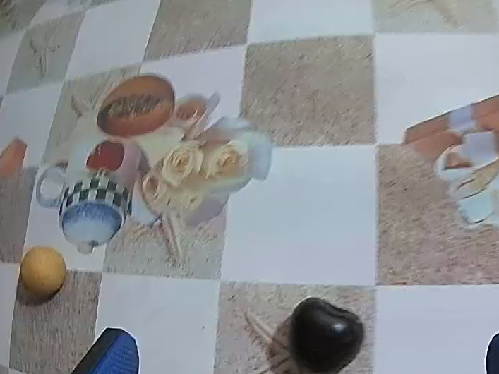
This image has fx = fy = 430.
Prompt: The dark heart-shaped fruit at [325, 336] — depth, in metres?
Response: 0.147 m

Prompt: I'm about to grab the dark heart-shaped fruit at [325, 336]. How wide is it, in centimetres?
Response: 2.6 cm

